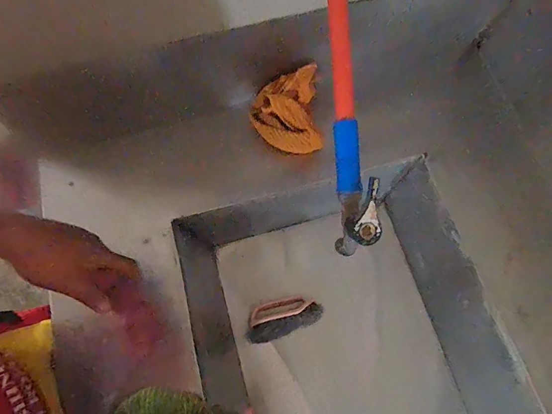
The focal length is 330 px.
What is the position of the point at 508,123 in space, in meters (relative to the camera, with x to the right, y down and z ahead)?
(0.421, -0.151, 0.591)

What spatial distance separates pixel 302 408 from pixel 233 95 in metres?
0.664

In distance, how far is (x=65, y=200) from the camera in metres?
0.585

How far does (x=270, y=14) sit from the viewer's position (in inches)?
19.38

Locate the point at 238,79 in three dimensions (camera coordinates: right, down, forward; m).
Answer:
(-0.065, -0.223, 0.572)

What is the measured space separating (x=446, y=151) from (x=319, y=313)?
0.401m

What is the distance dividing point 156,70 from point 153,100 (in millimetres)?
60

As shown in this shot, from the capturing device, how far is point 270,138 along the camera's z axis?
59.4 centimetres

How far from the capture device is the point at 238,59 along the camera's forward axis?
541 mm

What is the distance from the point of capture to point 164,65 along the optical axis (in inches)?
19.66

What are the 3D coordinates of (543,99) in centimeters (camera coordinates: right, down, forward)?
(45.0, -18.1, 55.1)

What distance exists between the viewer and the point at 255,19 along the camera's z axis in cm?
49.0

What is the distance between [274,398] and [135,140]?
603 millimetres

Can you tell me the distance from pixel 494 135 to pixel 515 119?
1.57 inches

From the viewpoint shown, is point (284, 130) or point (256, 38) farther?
point (284, 130)

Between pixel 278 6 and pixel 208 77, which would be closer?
pixel 278 6

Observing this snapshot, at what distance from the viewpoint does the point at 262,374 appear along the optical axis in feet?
2.374

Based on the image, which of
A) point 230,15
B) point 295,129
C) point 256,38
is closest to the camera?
point 230,15

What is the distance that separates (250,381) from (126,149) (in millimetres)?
545

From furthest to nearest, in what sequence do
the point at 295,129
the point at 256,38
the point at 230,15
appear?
the point at 295,129, the point at 256,38, the point at 230,15

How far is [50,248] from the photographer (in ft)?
1.369

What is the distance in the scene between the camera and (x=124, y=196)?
623mm

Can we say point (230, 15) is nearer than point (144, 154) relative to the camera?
Yes
